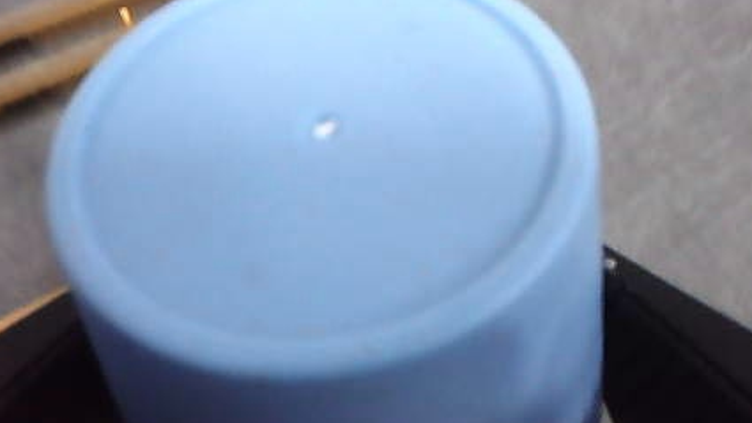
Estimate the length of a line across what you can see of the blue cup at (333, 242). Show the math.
Actual size: about 5.5 cm
Edges: (55, 242), (600, 242)
Size in pixels = 600 - 55 = 545 px
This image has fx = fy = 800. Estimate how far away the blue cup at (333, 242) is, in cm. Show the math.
Distance = focal length * actual size / size in pixels = 800 * 5.5 / 545 = 8.1 cm
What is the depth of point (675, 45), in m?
0.347
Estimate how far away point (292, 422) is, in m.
0.072
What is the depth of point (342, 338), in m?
0.070
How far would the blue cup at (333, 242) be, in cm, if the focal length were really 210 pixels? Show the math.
Distance = focal length * actual size / size in pixels = 210 * 5.5 / 545 = 2.1 cm
